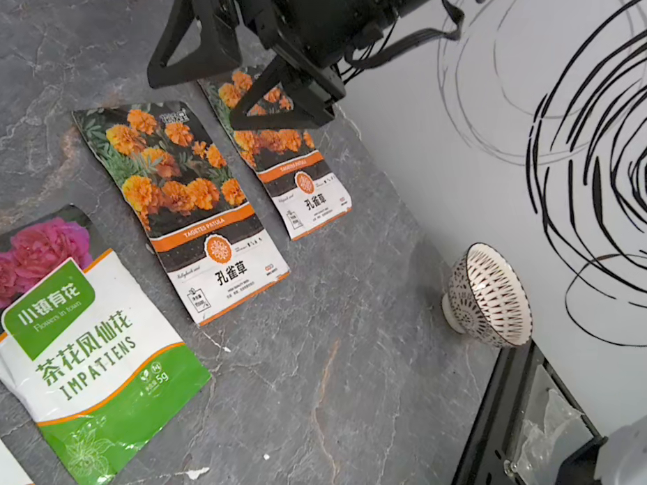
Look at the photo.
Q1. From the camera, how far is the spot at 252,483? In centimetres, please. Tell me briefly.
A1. The scene depth at the spot at 252,483 is 30.4 centimetres.

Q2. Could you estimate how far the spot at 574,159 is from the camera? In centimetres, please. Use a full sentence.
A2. The camera is separated from the spot at 574,159 by 55.5 centimetres.

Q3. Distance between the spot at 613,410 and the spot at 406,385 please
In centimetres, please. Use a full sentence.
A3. Going straight from the spot at 613,410 to the spot at 406,385 covers 36.5 centimetres.

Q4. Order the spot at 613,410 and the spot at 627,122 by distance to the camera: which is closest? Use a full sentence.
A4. Of the two, the spot at 613,410 and the spot at 627,122, the one nearest the camera is the spot at 627,122.

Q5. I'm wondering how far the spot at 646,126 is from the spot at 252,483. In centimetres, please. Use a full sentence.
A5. The distance from the spot at 252,483 to the spot at 646,126 is 49.9 centimetres.

